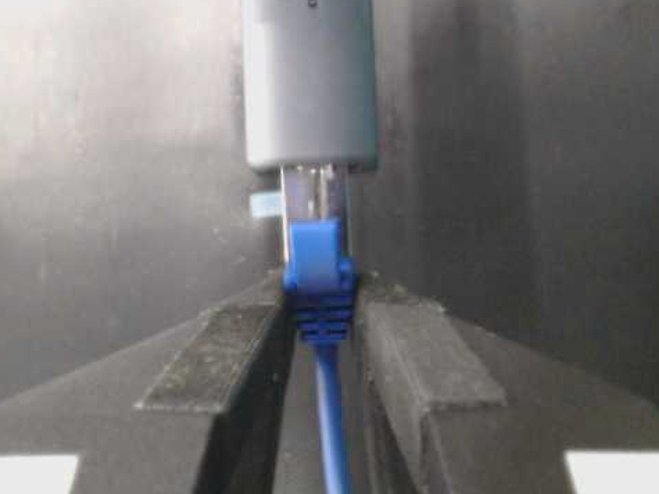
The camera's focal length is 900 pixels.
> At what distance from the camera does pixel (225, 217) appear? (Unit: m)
It's 0.226 m away.
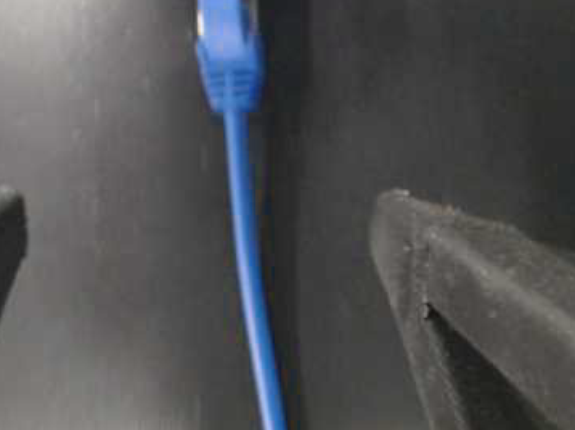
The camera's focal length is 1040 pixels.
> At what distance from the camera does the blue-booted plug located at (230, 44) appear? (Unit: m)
It's 0.213 m away.
